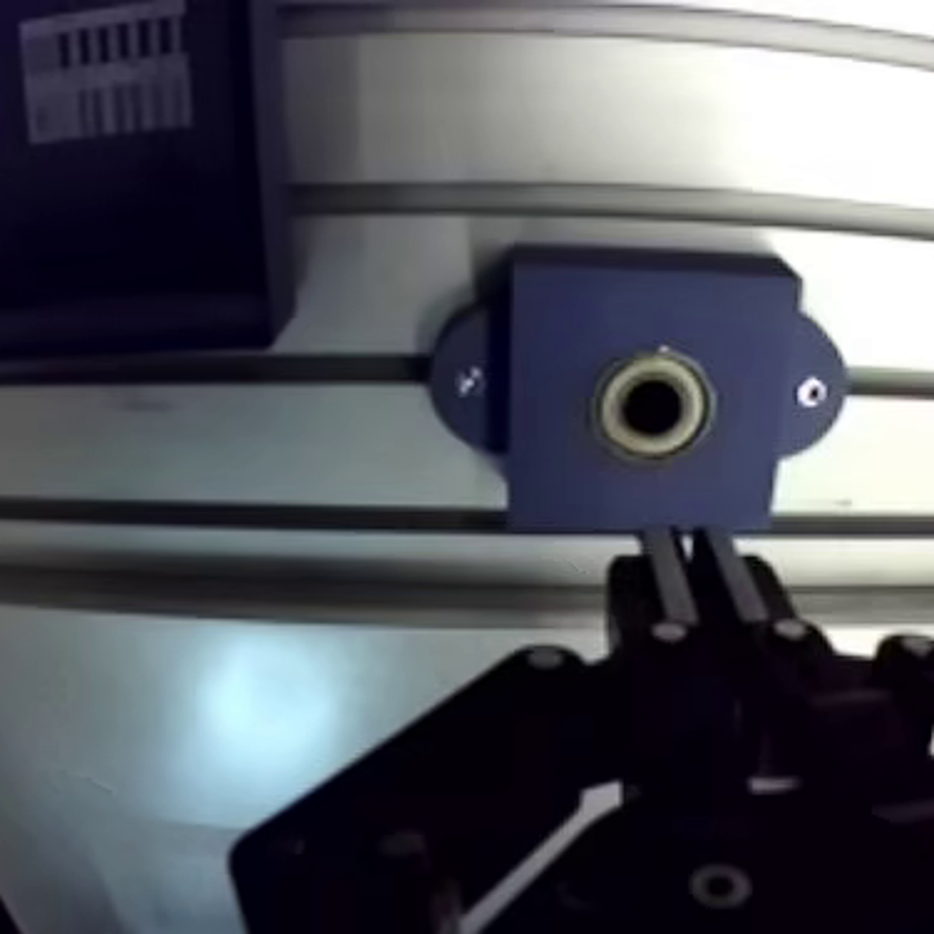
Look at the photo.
For the blue housing @ <540, 398>, the width is 7.8 cm.
A ruler laid along the blue housing @ <540, 398> would read about 11.9 cm.
The distance of the blue housing @ <540, 398> from the white printed label @ <105, 43> is about 15.3 cm.
